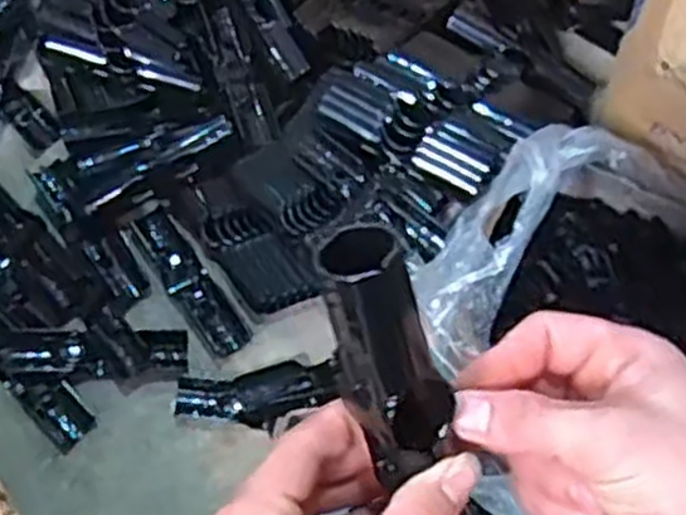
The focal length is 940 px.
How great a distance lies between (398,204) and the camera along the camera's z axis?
27.29 inches

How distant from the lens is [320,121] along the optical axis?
70.0 centimetres

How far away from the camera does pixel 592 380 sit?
0.368m

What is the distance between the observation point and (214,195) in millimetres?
716

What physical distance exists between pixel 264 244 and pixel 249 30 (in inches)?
6.72

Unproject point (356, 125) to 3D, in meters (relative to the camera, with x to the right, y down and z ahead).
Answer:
(0.008, -0.097, 0.692)

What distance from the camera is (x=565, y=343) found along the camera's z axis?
379 millimetres

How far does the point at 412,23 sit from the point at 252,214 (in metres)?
0.203

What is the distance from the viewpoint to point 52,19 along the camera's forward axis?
753 millimetres

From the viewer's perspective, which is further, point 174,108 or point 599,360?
point 174,108

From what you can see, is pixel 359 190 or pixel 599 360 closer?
pixel 599 360

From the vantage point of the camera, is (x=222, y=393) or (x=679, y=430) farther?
(x=222, y=393)

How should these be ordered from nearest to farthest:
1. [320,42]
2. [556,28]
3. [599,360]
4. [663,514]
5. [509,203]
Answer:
[663,514] < [599,360] < [509,203] < [320,42] < [556,28]

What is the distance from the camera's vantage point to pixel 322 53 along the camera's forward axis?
2.384ft

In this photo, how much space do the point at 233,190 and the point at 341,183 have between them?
84 millimetres

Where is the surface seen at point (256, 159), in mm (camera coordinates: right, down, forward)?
(-66, -74, 701)

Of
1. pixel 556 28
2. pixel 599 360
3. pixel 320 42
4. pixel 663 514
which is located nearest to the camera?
pixel 663 514

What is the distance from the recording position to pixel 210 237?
71.8cm

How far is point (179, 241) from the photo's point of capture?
721 mm

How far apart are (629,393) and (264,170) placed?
15.81 inches

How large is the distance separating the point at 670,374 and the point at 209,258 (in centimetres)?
42.5

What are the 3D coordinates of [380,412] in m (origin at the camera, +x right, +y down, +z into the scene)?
(0.012, 0.053, 0.328)

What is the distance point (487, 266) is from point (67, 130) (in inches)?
13.54
